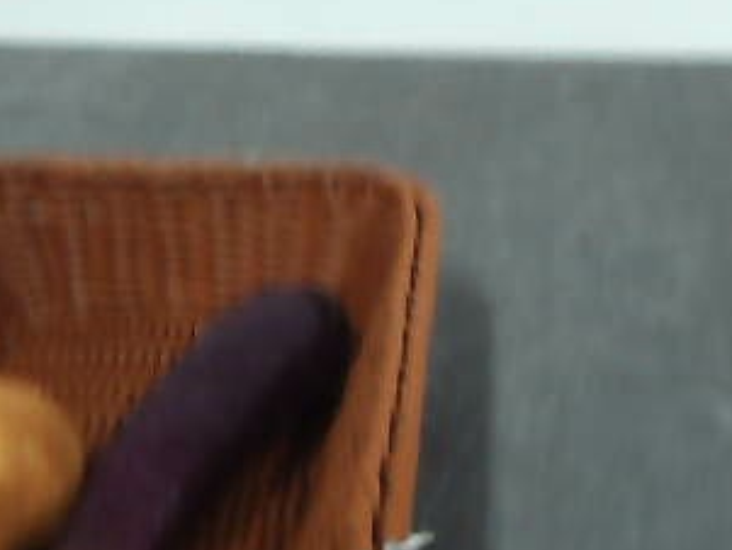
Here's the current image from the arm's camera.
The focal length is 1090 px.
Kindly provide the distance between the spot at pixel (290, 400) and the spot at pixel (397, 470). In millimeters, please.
87
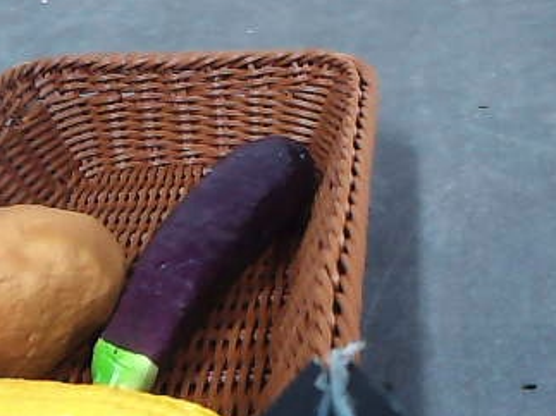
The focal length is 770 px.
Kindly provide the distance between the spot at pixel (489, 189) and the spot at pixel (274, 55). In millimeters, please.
131
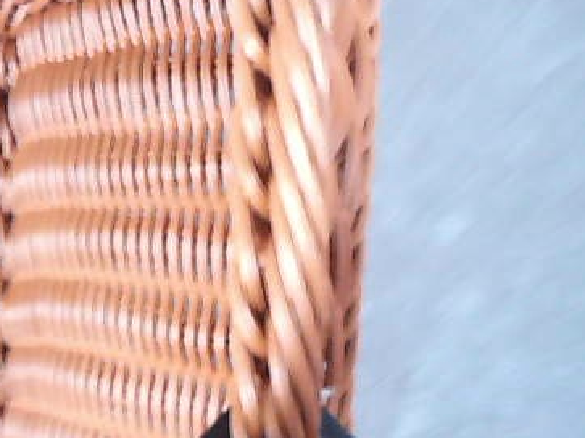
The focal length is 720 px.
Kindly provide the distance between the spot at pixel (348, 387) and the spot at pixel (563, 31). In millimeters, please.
244
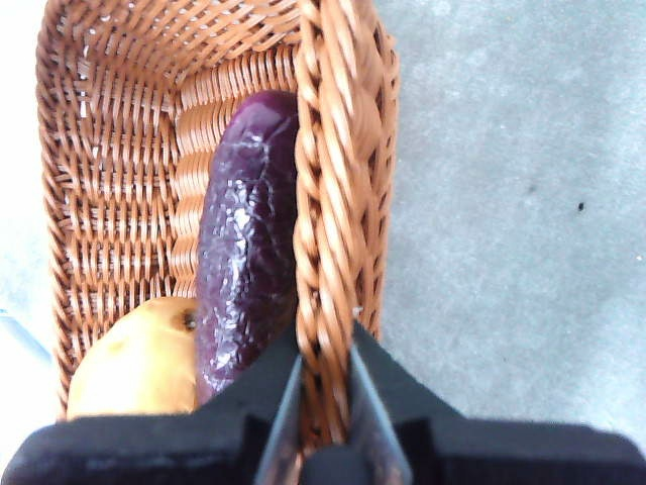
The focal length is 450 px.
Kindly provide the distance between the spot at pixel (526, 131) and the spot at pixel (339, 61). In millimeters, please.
172
